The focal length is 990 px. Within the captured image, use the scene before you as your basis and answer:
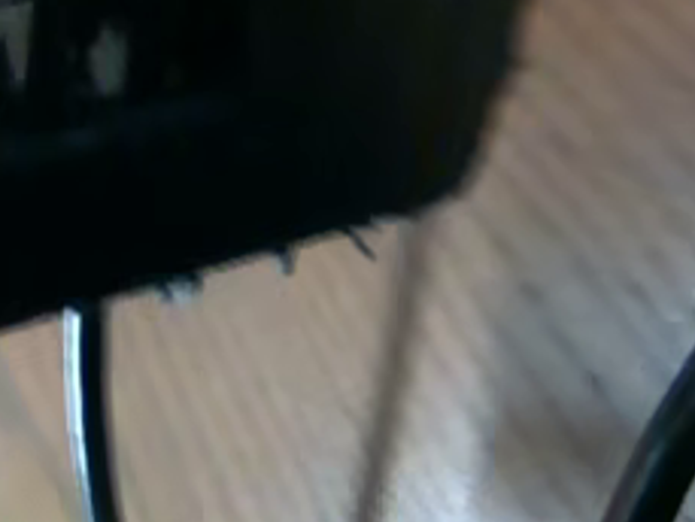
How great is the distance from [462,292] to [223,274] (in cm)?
4.5

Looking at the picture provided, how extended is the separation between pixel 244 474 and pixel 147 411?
28mm

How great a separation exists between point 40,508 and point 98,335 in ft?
0.153

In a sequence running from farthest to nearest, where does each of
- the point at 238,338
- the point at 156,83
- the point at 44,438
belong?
the point at 44,438 → the point at 238,338 → the point at 156,83

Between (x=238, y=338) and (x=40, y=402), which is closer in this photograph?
(x=238, y=338)

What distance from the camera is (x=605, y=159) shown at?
94 millimetres

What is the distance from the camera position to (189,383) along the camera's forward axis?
0.484ft

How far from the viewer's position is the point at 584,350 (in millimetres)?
95

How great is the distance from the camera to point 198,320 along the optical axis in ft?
0.476

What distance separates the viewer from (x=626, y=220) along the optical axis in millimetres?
92

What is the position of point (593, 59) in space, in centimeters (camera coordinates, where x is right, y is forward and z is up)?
(2.2, 9.4, 1.8)

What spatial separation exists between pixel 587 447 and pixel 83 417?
0.343 feet

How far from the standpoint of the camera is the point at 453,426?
4.23 inches

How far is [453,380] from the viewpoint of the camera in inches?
4.23

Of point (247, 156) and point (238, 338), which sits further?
point (238, 338)

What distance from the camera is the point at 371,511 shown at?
4.62 inches

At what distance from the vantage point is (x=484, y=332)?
10.4 centimetres

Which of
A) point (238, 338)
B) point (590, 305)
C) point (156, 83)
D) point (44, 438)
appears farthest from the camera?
point (44, 438)

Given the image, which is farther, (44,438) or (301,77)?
(44,438)

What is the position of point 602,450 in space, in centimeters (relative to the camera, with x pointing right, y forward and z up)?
(2.3, 9.4, -1.8)

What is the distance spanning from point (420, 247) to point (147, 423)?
0.068 meters

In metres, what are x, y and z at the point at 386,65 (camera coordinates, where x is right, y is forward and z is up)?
(0.002, 0.060, 0.012)
